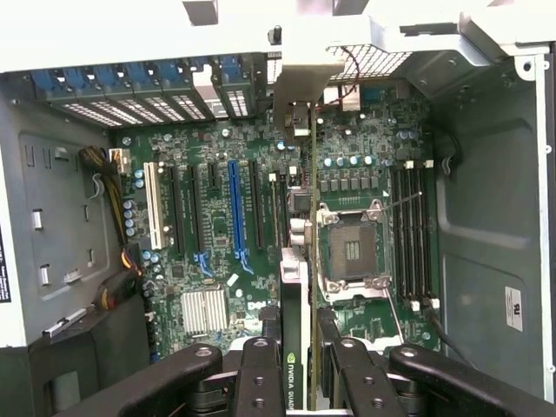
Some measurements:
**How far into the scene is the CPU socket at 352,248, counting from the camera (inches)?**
13.9in

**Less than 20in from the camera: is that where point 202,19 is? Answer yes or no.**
yes

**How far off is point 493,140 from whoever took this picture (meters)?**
0.260m

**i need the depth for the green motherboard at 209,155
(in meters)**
0.345m

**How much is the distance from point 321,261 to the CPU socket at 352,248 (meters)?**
0.035m

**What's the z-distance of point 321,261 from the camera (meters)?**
0.353m

